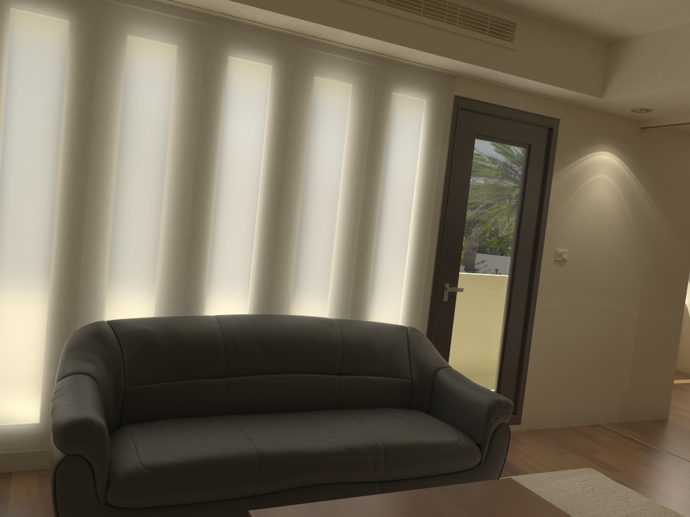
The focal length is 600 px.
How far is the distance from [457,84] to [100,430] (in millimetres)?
3129

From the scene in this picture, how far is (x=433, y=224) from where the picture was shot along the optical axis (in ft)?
13.7

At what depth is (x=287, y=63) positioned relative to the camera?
141 inches

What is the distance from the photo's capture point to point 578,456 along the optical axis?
4.34 metres

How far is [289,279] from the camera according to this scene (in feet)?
12.3

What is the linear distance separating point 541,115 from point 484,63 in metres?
0.88

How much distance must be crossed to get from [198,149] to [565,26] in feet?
8.63

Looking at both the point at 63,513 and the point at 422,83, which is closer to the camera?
the point at 63,513

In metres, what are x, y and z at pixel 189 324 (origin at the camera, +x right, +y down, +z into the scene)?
(-0.83, 0.35, 3.19)

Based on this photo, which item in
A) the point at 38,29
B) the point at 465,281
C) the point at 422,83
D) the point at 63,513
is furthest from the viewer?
the point at 465,281

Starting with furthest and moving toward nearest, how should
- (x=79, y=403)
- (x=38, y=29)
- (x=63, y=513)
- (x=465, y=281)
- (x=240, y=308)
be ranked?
(x=465, y=281) → (x=240, y=308) → (x=38, y=29) → (x=79, y=403) → (x=63, y=513)

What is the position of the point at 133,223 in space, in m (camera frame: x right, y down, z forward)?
(-1.17, -0.19, 3.30)

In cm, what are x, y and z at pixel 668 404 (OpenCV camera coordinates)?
(300, 136, 555)

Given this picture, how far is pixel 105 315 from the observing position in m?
3.29

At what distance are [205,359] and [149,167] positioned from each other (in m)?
1.11

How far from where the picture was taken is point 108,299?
3.29 metres

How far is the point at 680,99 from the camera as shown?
4162 millimetres

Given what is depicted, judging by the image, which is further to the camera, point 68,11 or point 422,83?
point 422,83

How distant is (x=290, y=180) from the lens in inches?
145

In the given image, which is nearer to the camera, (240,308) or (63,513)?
(63,513)

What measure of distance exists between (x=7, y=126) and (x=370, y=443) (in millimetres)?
2401

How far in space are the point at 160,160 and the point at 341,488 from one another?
1992mm

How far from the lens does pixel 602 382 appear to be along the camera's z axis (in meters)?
5.13
